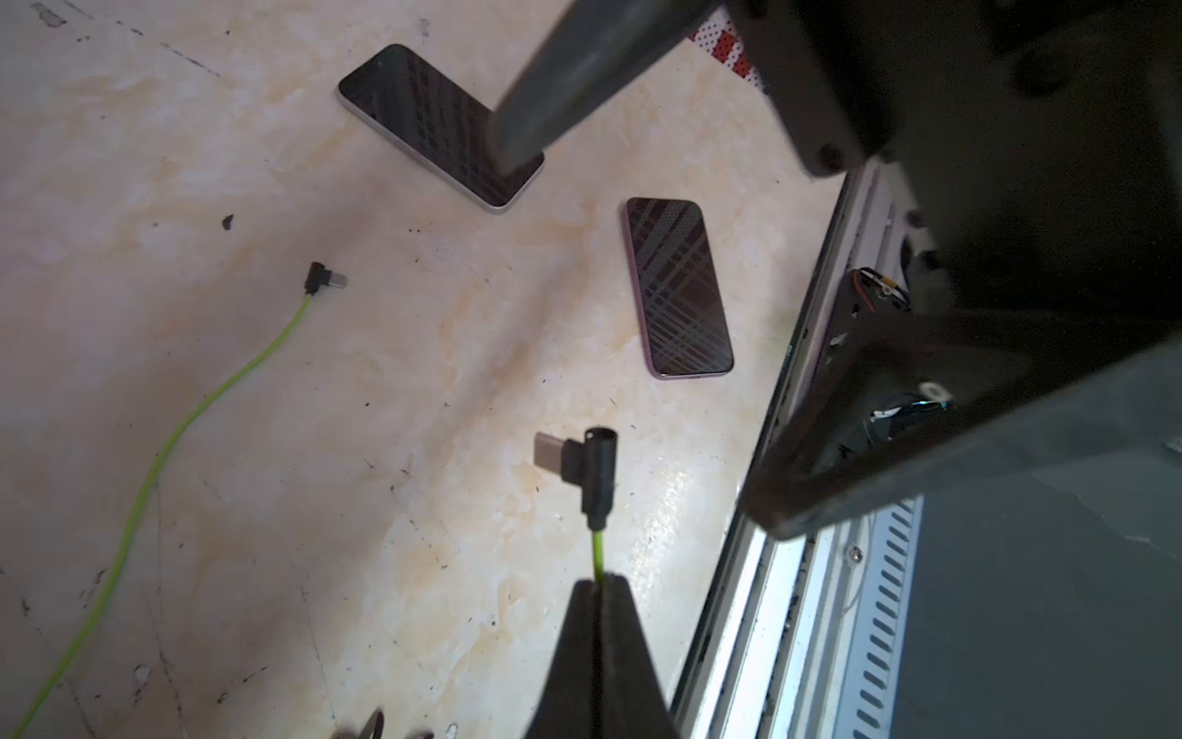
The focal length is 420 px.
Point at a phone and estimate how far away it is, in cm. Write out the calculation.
Position in the image: (396, 90)
Edges: (361, 66), (523, 188)
Size in pixels = sqrt((523 - 361)^2 + (188 - 66)^2) = 203 px
Physical size ≈ 15.1 cm
Distance = focal length * physical size / size in pixels = 420 * 15.1 / 203 = 31.2 cm
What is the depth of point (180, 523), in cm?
21.0
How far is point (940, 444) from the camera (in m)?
0.082
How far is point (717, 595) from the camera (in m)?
0.272
